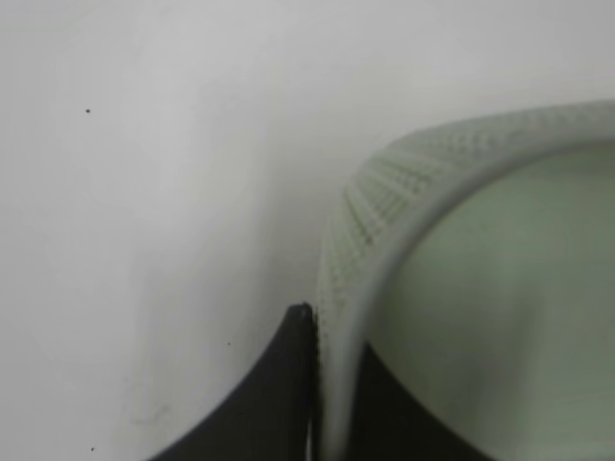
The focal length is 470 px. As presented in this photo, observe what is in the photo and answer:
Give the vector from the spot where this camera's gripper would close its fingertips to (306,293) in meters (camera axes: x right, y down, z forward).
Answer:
(-0.003, 0.005, 0.099)

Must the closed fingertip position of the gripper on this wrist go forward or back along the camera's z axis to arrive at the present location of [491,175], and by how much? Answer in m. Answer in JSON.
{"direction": "forward", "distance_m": 0.048}

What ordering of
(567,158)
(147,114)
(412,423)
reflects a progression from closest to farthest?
(412,423) < (567,158) < (147,114)

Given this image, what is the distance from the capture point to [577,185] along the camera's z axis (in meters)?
0.170

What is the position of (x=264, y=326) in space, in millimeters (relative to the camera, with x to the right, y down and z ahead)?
(-20, 52, 220)

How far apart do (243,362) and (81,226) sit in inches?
3.71

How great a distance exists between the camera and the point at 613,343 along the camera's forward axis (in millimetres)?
181

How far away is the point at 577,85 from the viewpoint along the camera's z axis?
8.64 inches

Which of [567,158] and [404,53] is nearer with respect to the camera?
[567,158]

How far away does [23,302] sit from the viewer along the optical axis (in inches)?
8.04

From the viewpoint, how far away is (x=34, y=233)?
20.0 centimetres

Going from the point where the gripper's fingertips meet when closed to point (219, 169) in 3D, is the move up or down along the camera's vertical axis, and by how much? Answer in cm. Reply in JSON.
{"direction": "up", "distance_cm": 5.1}

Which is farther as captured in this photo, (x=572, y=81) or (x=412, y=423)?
(x=572, y=81)

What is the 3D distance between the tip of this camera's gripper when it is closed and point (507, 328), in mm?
95

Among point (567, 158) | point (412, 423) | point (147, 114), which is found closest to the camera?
point (412, 423)

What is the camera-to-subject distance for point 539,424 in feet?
0.608

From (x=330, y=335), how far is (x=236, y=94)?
0.433ft

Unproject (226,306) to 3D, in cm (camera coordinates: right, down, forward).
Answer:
(-3.7, 4.2, 21.6)

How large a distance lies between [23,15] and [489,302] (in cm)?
21.1

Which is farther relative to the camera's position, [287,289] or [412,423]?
[287,289]

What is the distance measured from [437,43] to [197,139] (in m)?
0.113

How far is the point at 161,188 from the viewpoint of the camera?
0.204 meters

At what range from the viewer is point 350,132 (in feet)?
0.690

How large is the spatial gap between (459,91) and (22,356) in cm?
22.6

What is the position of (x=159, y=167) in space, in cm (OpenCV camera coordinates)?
(-6.3, -2.0, 20.2)

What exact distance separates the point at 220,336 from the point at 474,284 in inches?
4.49

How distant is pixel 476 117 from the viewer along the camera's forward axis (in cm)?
21.7
